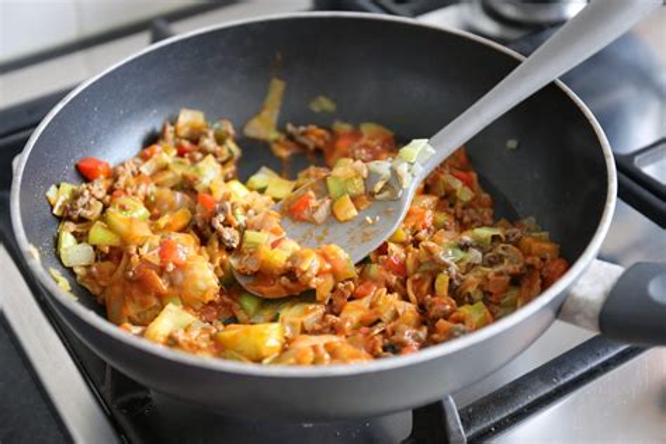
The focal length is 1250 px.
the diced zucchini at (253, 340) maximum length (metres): 0.030
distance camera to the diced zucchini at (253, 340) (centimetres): 56.3
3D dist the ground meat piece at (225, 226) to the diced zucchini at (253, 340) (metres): 0.098
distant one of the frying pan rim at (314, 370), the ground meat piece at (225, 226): ground meat piece
